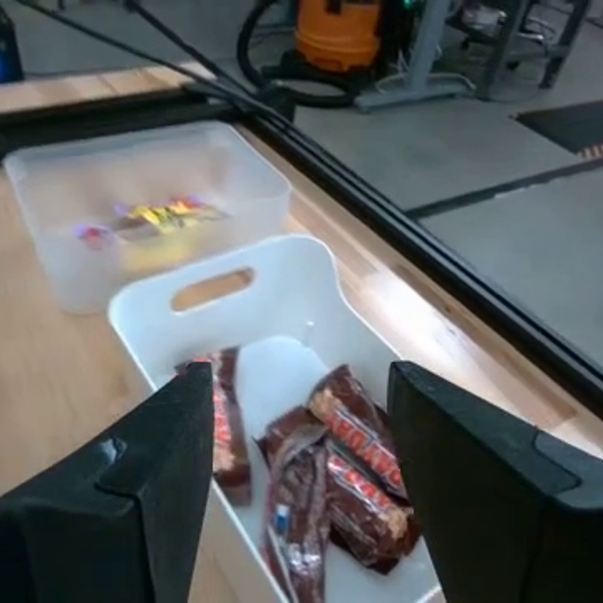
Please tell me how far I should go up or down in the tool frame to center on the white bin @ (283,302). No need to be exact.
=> The up/down move of the end effector in its own frame that lines it up with the white bin @ (283,302) is 3 inches down.
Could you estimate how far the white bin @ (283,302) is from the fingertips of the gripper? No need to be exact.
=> The white bin @ (283,302) is located 10 inches from the end effector's fingertips.
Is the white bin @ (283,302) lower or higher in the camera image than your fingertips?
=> The white bin @ (283,302) is higher in the camera image.
